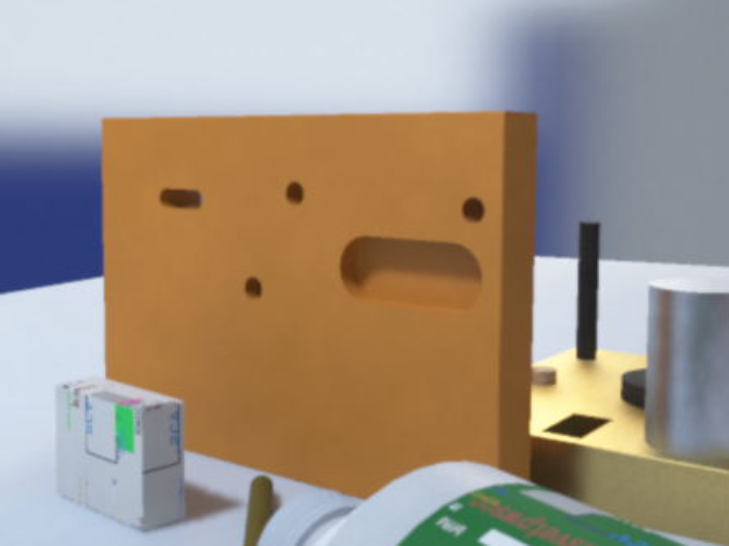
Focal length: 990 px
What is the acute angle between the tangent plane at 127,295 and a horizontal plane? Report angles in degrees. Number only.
90
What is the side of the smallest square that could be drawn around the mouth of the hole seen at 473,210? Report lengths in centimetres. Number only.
0.9
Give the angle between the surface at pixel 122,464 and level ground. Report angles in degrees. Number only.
90
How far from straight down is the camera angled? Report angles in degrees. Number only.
83
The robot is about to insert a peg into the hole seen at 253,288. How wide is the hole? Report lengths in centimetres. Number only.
0.9
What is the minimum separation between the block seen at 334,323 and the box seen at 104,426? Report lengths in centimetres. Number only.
4.8
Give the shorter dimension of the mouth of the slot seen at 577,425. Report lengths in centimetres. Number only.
1.6
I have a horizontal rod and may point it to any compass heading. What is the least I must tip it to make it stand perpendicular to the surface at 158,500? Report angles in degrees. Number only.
0
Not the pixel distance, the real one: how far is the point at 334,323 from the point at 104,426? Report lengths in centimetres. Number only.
8.8
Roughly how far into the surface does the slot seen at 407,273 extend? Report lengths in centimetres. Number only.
0.9
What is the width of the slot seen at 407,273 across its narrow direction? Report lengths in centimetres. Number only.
2.4
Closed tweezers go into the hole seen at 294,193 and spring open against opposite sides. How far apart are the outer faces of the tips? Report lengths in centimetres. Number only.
0.9
